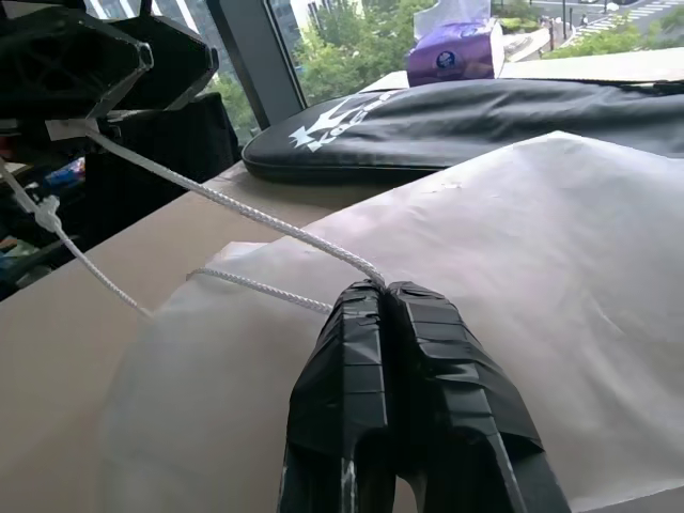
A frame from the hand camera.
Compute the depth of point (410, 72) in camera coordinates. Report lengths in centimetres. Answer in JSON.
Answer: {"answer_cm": 49.3}
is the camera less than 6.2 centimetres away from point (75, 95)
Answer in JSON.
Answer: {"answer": false}
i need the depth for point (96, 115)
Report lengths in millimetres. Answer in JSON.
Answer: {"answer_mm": 128}
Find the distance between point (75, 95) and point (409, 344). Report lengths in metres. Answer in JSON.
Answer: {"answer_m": 0.115}
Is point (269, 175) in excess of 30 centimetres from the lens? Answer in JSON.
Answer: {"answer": true}
